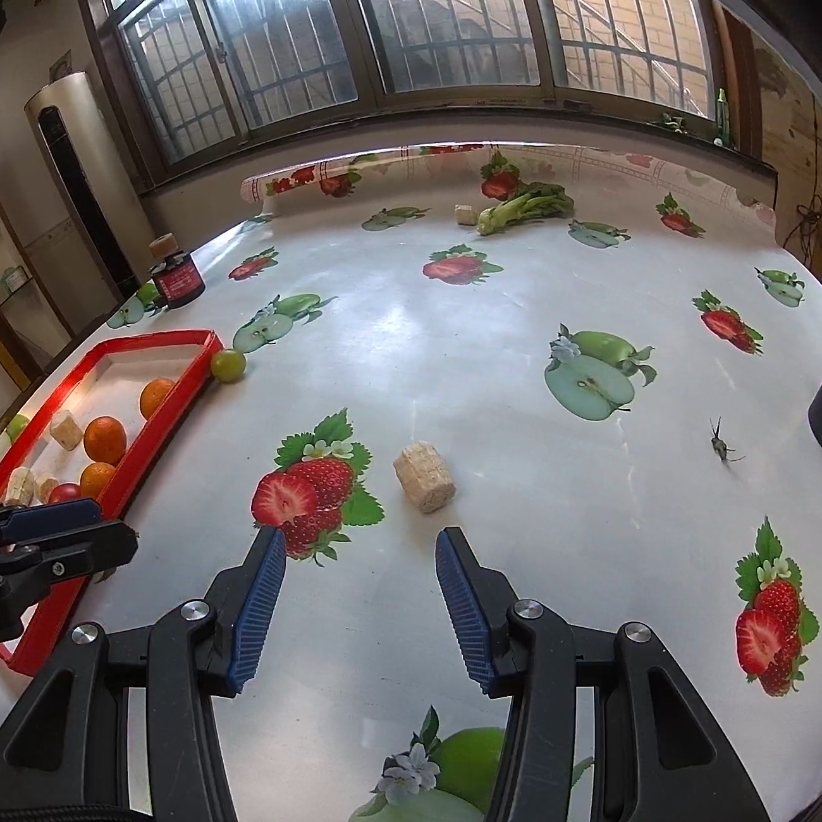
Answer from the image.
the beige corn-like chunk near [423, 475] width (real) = 2.2 cm.
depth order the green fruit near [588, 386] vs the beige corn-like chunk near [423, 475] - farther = The green fruit.
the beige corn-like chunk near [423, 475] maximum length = 3.2 cm.
